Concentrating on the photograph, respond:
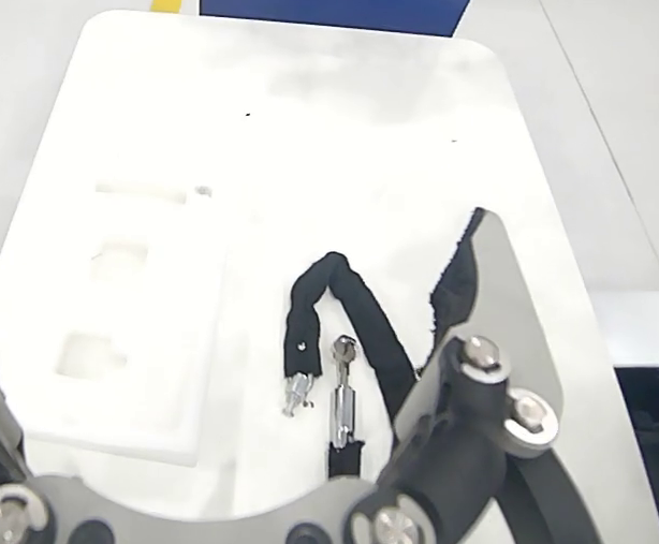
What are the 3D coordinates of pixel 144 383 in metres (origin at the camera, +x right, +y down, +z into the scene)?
(-0.146, 0.091, 0.409)

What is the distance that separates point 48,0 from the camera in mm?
1457

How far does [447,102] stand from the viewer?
2.286 ft

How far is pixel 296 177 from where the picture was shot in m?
0.588

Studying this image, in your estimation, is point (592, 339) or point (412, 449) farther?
point (592, 339)

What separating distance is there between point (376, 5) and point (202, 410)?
2.064 feet

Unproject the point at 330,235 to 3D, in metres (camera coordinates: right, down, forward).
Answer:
(0.001, -0.038, 0.560)

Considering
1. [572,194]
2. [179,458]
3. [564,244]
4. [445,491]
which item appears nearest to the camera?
[445,491]

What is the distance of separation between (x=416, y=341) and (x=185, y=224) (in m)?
0.244

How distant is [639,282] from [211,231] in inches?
50.60

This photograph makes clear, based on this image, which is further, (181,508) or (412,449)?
(181,508)

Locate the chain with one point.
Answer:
[379, 338]

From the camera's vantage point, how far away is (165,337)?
16.98 inches

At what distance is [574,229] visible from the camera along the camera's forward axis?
4.864 ft

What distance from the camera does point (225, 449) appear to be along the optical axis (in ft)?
1.435

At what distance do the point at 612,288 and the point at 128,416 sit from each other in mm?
1317

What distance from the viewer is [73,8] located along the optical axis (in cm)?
146.7

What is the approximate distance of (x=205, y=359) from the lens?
0.423 m
